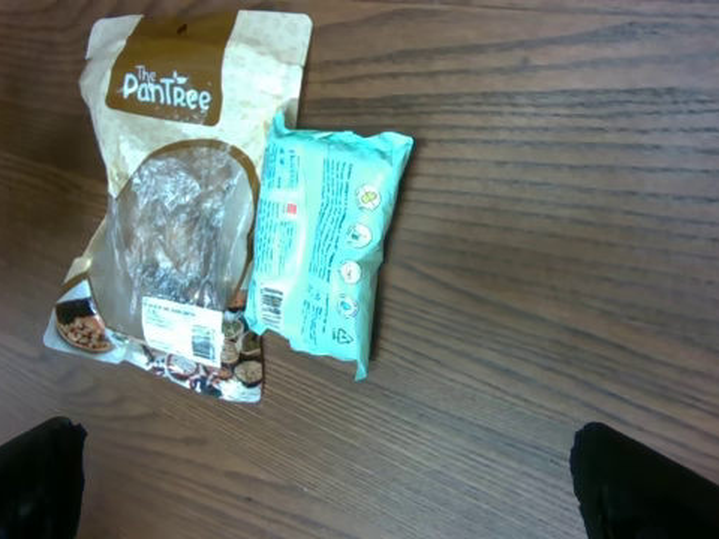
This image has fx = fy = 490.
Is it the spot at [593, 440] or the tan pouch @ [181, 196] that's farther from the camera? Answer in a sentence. It would be the tan pouch @ [181, 196].
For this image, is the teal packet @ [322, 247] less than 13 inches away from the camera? yes
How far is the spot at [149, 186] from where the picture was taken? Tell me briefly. Looks like 10.7 inches.
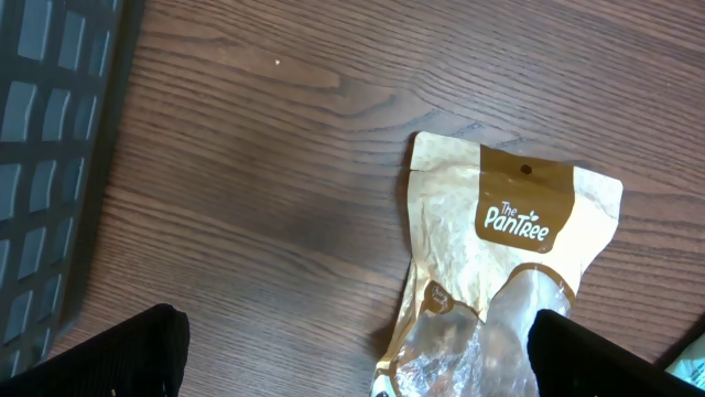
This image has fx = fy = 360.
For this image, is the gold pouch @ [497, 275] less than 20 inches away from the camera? yes
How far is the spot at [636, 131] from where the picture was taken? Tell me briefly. Looks like 9.8 inches.
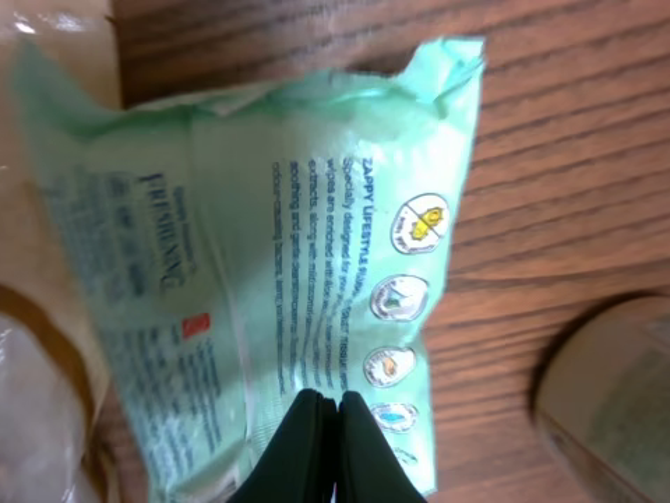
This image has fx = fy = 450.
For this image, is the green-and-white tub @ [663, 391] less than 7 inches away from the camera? yes
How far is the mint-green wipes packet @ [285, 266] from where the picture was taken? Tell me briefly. Looks like 4.1 inches.
